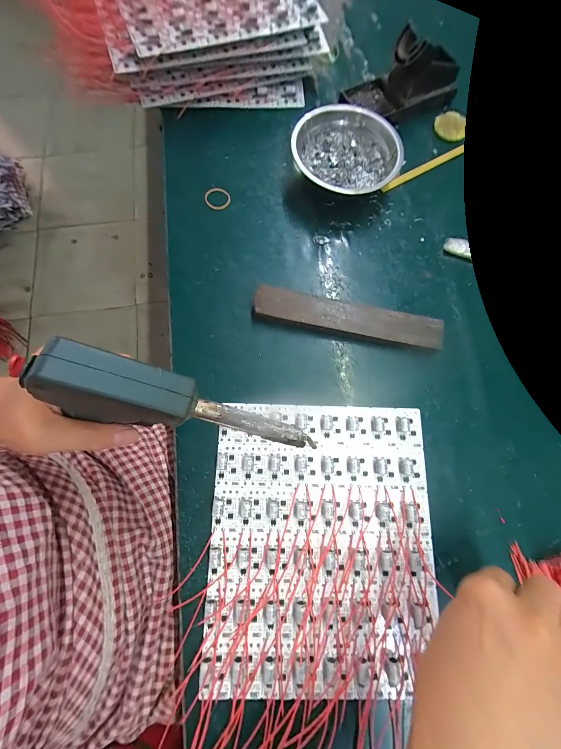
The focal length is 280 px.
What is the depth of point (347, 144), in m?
0.308
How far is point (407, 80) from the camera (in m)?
0.332
